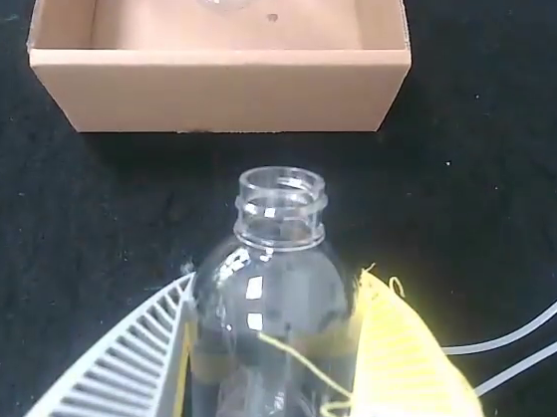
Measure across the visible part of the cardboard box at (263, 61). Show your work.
Actual size: about 15.8 cm
Edges: (29, 61), (411, 61)
Size in the image = 411 - 29 = 382 px
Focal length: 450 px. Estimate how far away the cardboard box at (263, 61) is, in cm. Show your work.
Depth = focal length * actual size / size in the image = 450 * 15.8 / 382 = 18.6 cm
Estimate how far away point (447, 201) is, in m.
0.235
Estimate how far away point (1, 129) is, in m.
0.243
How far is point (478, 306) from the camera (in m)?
0.213
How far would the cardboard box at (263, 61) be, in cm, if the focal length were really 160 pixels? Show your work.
Depth = focal length * actual size / size in the image = 160 * 15.8 / 382 = 6.6 cm
